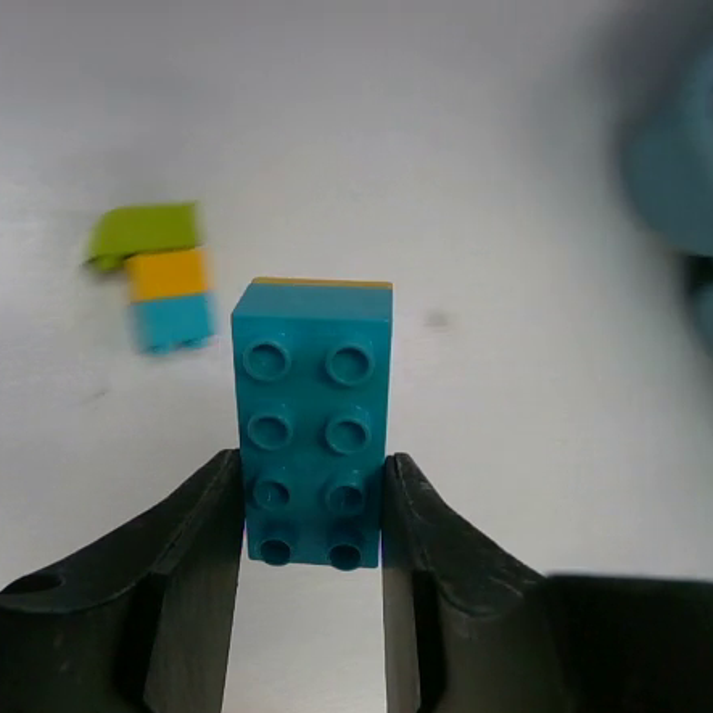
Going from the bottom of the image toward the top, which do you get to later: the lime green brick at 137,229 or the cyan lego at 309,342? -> the lime green brick
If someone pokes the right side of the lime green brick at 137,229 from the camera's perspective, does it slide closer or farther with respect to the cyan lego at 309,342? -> farther
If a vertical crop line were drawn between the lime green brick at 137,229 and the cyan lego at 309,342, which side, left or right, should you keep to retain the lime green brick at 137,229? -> left
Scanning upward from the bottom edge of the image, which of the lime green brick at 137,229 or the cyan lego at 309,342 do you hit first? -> the cyan lego
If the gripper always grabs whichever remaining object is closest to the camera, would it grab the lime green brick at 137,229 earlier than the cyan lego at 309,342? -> no
